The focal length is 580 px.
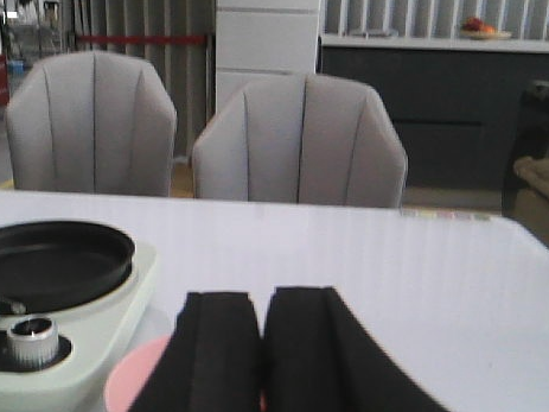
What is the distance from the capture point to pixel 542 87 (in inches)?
79.81

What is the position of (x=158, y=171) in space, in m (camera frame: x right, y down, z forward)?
(-0.347, -0.102, 1.724)

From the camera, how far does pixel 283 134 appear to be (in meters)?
1.370

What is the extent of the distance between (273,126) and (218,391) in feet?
4.255

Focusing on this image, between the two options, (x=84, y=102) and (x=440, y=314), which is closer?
(x=440, y=314)

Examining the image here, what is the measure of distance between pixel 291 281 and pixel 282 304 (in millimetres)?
559

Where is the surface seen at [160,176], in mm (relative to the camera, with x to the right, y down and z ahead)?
(-339, -88, 1723)

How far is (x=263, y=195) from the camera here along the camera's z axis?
137.5cm

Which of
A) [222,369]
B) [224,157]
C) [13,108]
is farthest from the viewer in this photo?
[13,108]

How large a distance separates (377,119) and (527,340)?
0.777 m

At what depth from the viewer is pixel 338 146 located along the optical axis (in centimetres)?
133.6

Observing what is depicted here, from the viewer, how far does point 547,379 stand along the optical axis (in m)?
0.516

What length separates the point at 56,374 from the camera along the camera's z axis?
14.93 inches

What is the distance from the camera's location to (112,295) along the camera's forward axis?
47.4cm

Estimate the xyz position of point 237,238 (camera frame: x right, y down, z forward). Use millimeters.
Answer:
(-49, 43, 781)

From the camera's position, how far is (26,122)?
5.385 feet

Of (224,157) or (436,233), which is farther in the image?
(224,157)

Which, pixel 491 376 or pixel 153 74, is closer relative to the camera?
pixel 491 376

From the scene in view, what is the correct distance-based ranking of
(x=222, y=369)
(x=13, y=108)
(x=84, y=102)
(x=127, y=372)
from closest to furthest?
(x=222, y=369), (x=127, y=372), (x=13, y=108), (x=84, y=102)

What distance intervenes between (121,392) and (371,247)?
18.14 inches

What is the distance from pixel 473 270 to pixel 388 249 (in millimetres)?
105

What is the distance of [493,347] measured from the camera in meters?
0.560

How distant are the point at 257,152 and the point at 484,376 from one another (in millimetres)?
913
